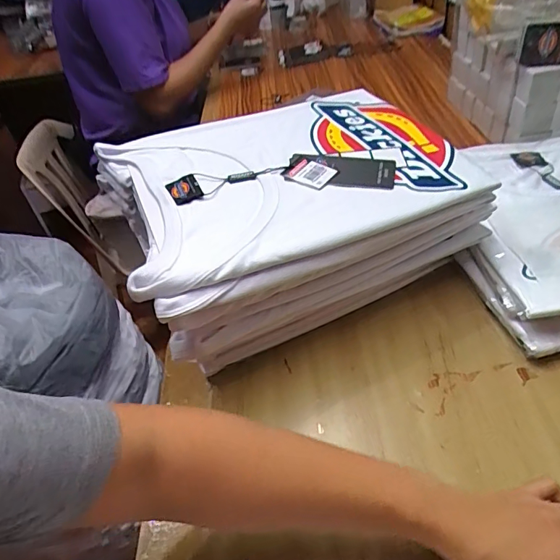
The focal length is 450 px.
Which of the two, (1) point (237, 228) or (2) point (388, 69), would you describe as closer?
(1) point (237, 228)

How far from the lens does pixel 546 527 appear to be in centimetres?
29.3

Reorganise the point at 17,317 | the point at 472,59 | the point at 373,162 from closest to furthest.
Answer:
1. the point at 373,162
2. the point at 17,317
3. the point at 472,59

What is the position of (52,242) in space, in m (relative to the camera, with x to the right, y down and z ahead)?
(-0.395, -0.066, 0.786)

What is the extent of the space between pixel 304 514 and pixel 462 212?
0.320 m

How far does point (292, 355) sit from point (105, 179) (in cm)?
29.2

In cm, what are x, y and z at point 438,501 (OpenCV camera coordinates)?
(10.6, 14.8, 30.3)

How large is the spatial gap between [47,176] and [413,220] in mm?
1162

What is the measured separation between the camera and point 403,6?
146.5 cm

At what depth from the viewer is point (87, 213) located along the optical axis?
4.086 feet

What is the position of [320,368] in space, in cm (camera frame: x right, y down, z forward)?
(4.0, 8.8, 45.2)

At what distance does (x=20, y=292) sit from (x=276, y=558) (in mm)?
618

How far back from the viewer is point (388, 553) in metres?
0.334

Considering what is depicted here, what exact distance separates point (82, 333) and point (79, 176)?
0.758 metres

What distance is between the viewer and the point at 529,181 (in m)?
0.585

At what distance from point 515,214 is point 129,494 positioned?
50.1cm

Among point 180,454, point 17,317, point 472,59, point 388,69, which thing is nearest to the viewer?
point 180,454

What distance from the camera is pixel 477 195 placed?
1.442 feet

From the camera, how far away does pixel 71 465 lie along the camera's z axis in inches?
9.07

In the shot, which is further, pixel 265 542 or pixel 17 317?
pixel 17 317

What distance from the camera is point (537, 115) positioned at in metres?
0.645

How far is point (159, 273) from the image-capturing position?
1.134ft

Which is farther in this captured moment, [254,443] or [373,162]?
[373,162]
